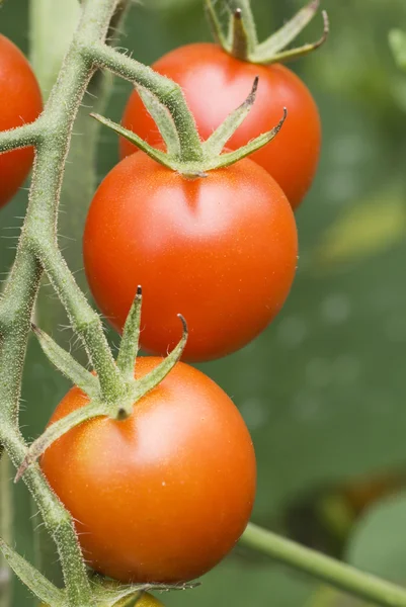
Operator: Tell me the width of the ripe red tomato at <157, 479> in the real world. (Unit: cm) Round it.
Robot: 4
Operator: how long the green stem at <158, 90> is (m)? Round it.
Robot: 0.03
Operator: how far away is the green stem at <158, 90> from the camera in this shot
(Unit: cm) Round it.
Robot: 26
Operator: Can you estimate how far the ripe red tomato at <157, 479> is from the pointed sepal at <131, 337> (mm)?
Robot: 23
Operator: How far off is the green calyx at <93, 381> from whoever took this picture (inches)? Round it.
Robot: 10
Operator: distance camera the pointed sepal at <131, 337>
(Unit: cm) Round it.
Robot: 25
